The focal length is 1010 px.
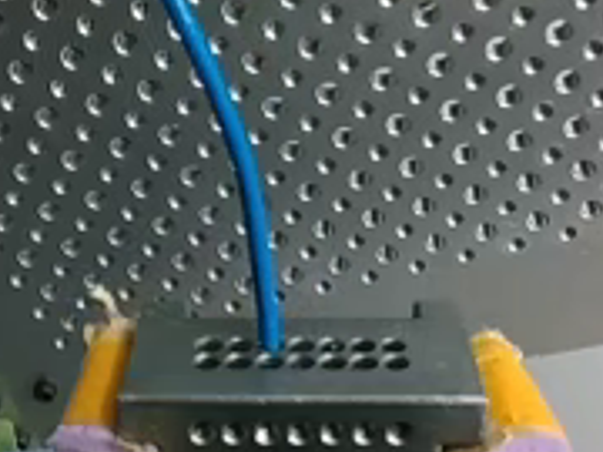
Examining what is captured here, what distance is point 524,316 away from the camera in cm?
42.6

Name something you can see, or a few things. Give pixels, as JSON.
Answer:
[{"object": "rigid connector", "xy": [296, 363]}]

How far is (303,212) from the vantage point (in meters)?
0.39

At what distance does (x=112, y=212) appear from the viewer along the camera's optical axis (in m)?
0.39

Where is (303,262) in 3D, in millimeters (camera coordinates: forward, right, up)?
(406, 1, -15)

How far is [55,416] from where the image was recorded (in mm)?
472

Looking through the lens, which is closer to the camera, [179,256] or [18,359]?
[179,256]

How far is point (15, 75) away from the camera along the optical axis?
0.35 meters

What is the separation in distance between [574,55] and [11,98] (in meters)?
0.20

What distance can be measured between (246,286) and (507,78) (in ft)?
0.46

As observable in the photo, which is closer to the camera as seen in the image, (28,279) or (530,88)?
(530,88)

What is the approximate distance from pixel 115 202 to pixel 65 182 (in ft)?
0.07

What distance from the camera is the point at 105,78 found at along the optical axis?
351mm

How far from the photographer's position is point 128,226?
39.5 cm

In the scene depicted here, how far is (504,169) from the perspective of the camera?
376 millimetres

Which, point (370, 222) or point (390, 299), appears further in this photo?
point (390, 299)

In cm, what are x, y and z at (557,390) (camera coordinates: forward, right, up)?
(45.8, 11.6, -7.4)

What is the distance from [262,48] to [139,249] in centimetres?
10.6
